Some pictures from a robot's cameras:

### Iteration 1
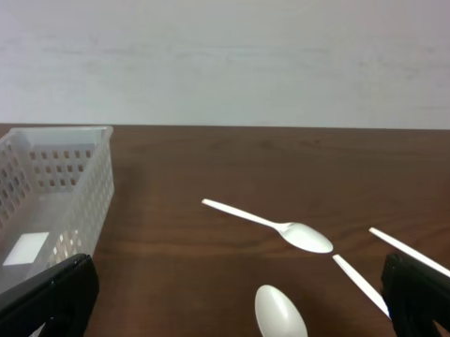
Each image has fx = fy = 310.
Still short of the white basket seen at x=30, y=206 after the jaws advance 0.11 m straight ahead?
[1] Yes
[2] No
[1]


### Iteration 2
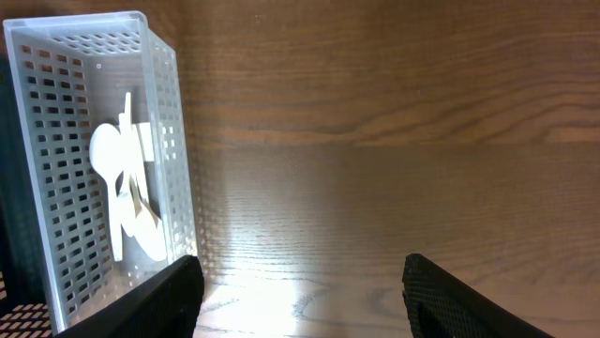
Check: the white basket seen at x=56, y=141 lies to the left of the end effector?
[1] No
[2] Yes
[2]


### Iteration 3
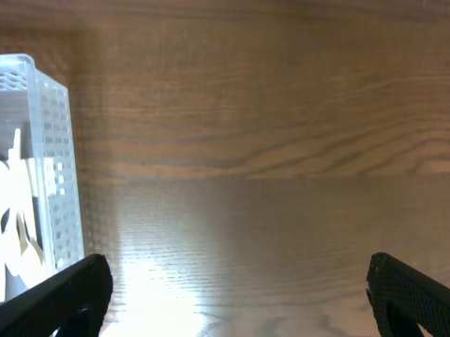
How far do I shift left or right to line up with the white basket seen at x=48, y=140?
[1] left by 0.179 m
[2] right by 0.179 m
[1]

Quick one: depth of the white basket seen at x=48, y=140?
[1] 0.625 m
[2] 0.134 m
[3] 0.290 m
[3]


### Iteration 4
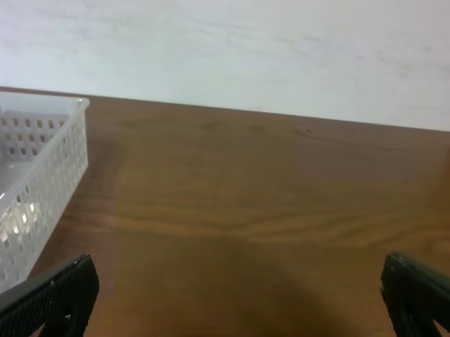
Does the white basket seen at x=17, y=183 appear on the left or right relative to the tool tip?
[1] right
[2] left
[2]

